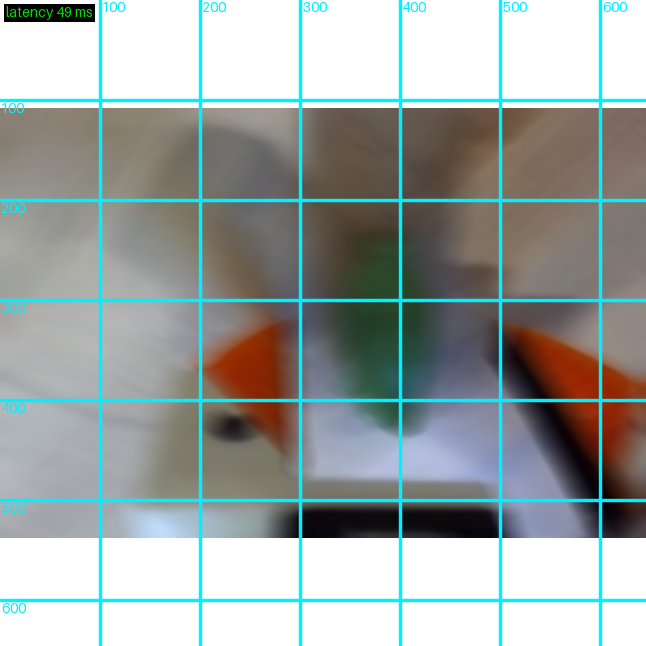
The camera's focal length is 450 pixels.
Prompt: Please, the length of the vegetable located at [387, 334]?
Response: Somewhere around 8.7 centimeters.

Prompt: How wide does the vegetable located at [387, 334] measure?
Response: The vegetable located at [387, 334]: about 3.9 centimeters.

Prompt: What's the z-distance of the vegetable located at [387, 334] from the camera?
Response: Estimated at 18.0 centimeters.

